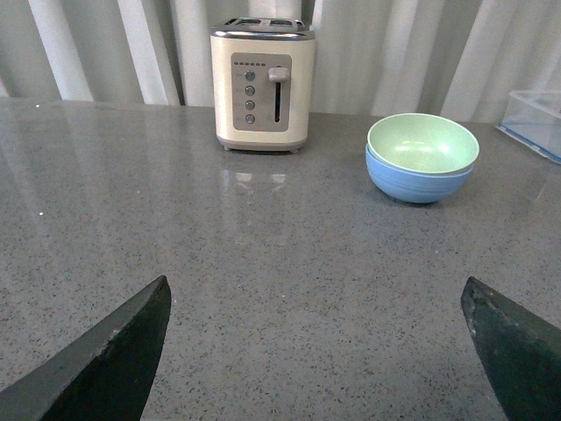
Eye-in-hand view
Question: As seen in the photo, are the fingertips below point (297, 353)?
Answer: No.

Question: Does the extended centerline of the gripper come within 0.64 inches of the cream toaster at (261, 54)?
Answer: No.

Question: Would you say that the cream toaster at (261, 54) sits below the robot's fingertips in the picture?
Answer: No.

